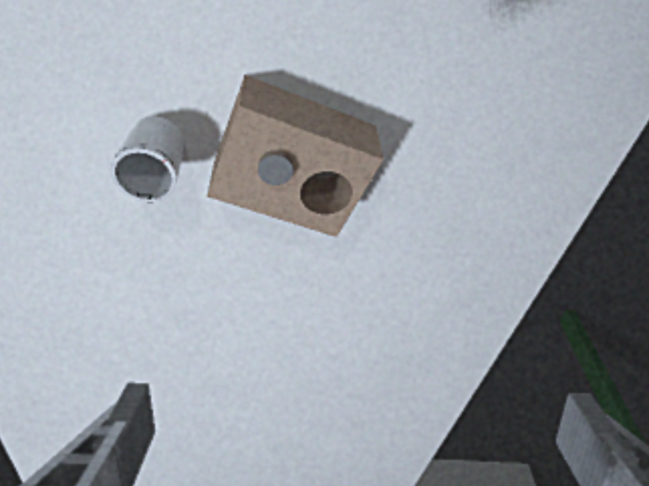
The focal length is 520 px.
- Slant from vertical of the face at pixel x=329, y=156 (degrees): 90
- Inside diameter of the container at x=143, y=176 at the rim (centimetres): 3.3
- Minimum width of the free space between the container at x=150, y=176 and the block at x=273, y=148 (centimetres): 1.9
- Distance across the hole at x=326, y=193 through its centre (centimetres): 3.3
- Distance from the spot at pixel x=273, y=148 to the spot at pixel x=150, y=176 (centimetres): 9.0
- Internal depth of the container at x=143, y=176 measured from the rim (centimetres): 4.0
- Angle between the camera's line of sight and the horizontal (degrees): 49
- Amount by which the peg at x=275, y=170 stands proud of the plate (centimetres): 0.6
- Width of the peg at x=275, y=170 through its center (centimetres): 2.1
